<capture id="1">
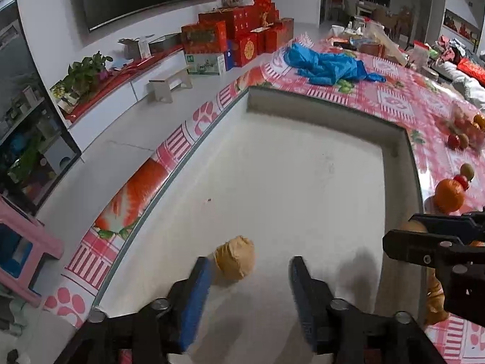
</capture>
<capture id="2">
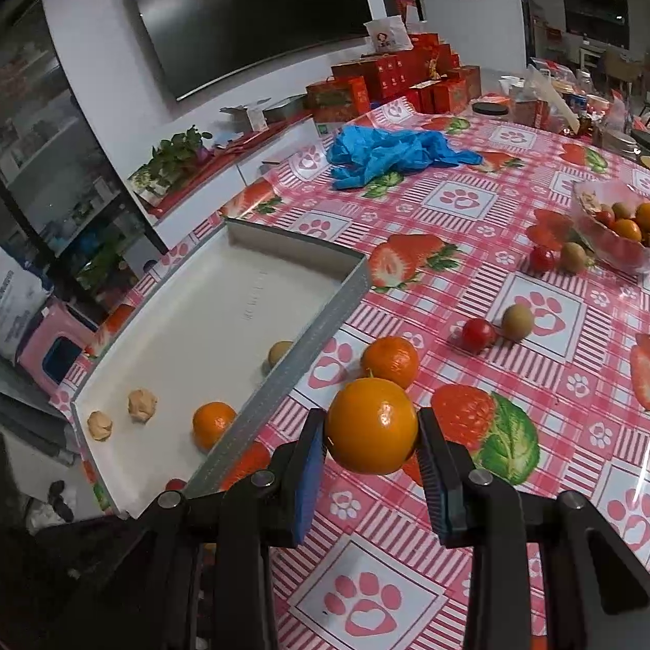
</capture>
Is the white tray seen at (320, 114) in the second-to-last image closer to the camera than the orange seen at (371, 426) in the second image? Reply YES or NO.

NO

